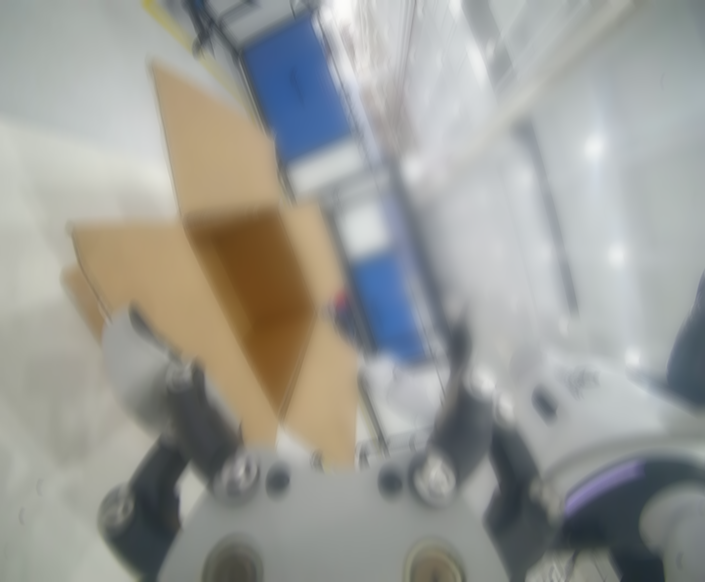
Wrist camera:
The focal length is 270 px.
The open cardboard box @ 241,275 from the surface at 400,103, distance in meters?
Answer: Roughly 6.42 m in a straight line.
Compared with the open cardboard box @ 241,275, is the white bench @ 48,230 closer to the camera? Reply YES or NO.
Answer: YES
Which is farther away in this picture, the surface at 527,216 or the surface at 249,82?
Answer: The surface at 527,216 is further.
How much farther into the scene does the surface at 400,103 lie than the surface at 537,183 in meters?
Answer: The gap is 1.34 m.
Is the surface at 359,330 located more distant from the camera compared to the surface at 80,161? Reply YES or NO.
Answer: YES
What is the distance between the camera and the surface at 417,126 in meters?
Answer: Its depth is about 5.38 m.
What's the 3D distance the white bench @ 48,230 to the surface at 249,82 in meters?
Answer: ~3.47 m
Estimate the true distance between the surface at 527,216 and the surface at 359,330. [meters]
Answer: It's about 4.80 m.
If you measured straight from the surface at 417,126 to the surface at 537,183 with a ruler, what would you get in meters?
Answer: The distance is about 2.67 m.
